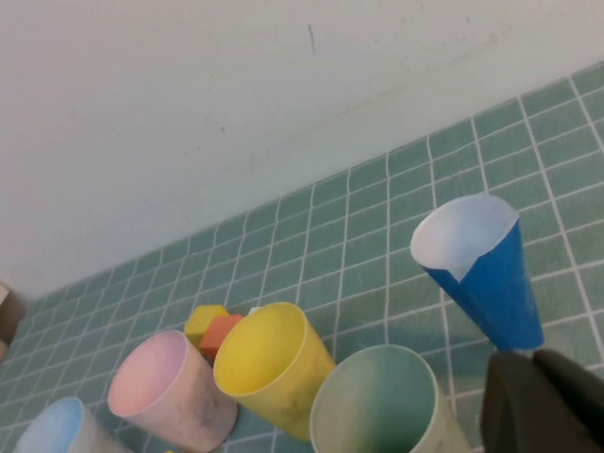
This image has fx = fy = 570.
- Moving straight from the camera at a steady speed, which of the light blue cup at (466, 244) or the pink cup at (156, 375) would be reached sooner?
- the light blue cup
- Assuming the lens faces south, is the yellow cup at (274, 363) east or west of the pink cup at (156, 375)?
- west
- Asked to hand over the right-hand one of the two as seen in the picture, which would you give, the yellow cup at (274, 363) or the pink cup at (156, 375)?
- the yellow cup
- If the image were flipped top to bottom before planning, on which side, left or right, would the light blue cup at (466, 244) appear?
- right
